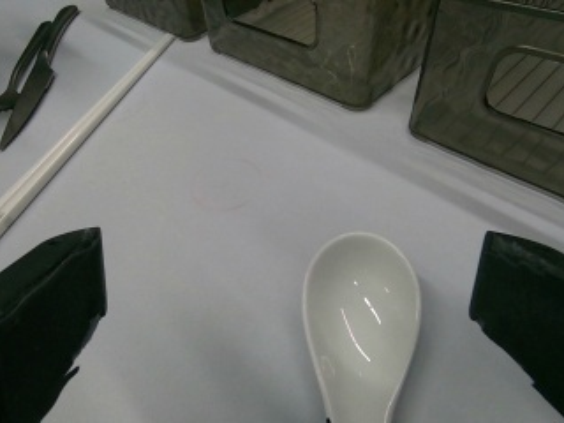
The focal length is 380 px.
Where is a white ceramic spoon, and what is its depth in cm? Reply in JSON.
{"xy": [362, 289], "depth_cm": 15.0}
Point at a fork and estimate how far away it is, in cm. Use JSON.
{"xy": [6, 101], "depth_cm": 29.8}
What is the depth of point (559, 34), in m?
0.140
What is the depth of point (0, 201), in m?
0.227
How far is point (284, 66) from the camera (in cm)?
25.7
